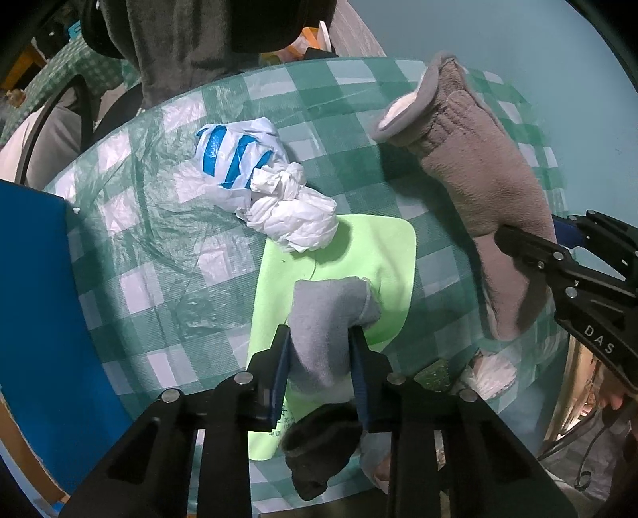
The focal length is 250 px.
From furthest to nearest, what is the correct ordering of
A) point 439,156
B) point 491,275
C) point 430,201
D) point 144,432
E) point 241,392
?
point 430,201 → point 491,275 → point 439,156 → point 241,392 → point 144,432

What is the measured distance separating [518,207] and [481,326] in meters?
0.120

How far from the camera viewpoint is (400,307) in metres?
0.161

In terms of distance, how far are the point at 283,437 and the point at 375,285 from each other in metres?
0.118

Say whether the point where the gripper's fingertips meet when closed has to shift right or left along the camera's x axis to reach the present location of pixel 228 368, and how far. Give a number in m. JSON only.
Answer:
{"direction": "left", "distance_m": 0.060}

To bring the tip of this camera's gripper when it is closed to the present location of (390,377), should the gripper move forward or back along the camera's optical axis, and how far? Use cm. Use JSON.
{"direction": "back", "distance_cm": 5.1}

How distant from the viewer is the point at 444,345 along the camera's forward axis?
0.562 ft

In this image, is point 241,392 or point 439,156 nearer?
point 241,392

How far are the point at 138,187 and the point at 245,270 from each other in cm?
10.5

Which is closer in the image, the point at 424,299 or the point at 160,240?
the point at 160,240

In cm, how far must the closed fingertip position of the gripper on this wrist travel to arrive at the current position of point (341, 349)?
2.5

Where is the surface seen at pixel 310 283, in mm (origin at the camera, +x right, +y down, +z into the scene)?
(-4, 8, 130)

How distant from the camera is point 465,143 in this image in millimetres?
95

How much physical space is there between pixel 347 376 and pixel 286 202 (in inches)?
3.61

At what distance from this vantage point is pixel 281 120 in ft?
0.490

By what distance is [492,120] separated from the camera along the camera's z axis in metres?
0.090

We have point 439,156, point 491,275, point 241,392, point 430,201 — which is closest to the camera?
point 241,392

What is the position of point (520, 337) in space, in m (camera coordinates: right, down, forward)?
(0.212, 0.072, 0.183)

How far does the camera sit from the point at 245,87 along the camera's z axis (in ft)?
0.471

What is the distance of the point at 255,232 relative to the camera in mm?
150

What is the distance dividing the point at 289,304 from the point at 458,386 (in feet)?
0.482

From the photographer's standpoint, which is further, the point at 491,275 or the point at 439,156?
the point at 491,275

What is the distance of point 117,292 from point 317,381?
0.155 meters

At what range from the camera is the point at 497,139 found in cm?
8.9

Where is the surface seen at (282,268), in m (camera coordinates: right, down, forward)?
(-0.022, 0.000, 0.149)

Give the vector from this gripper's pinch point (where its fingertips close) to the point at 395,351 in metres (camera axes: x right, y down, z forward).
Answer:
(0.057, 0.026, 0.035)

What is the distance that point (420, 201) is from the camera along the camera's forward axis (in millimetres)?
165
